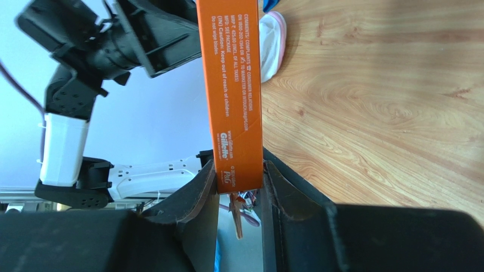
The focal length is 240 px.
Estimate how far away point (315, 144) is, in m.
0.459
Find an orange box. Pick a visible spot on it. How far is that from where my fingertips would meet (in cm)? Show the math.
Where the fingertips would meet: pixel (237, 163), depth: about 14.9 cm
Orange box: pixel (227, 17), depth: about 9.4 cm
Ahead = object depth - fingertip depth = 9.4 - 14.9 = -5.5 cm
Right of the fingertips: about -0.4 cm
Down from the fingertips: about -6.3 cm
Distance = sqrt(ahead^2 + right^2 + down^2) = sqrt((-5.5)^2 + (-0.4)^2 + (-6.3)^2) = 8.4 cm
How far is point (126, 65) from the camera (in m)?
0.311
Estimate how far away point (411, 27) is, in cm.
32.4
